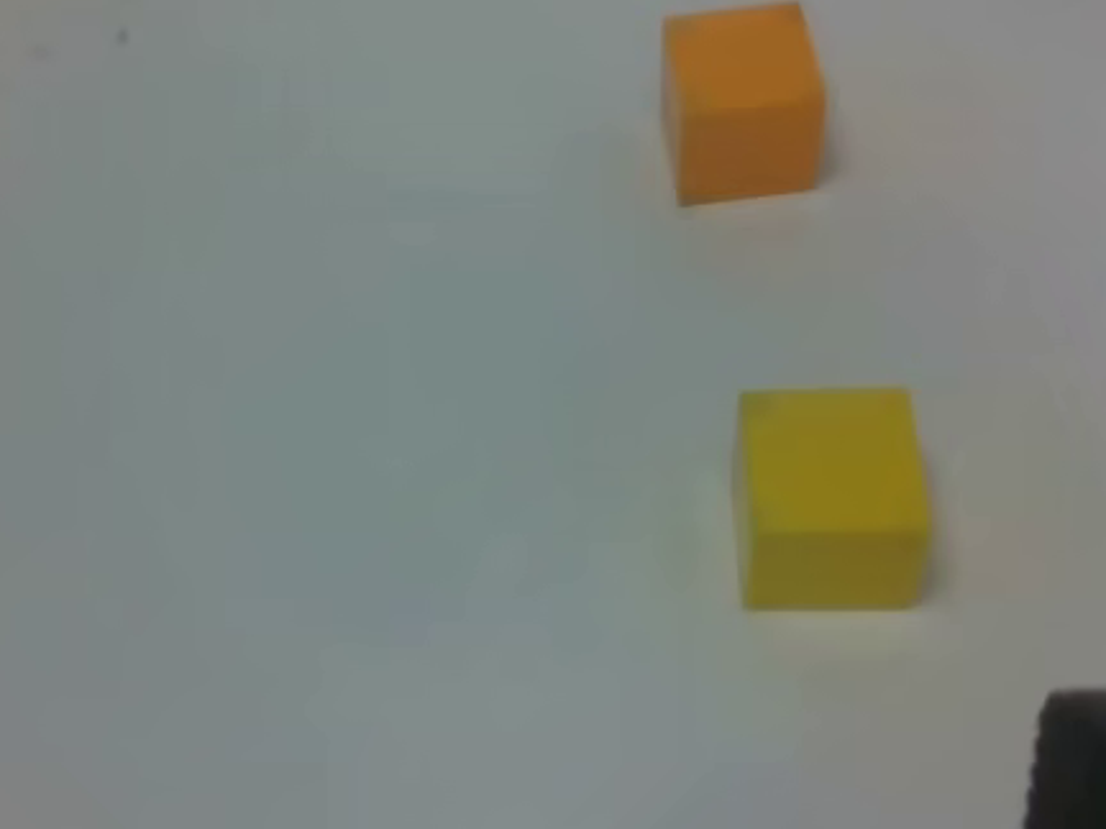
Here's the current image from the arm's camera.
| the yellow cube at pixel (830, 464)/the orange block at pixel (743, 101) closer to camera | the yellow cube |
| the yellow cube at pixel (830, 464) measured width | 4 cm |
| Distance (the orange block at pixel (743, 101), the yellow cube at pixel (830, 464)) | 12 cm |
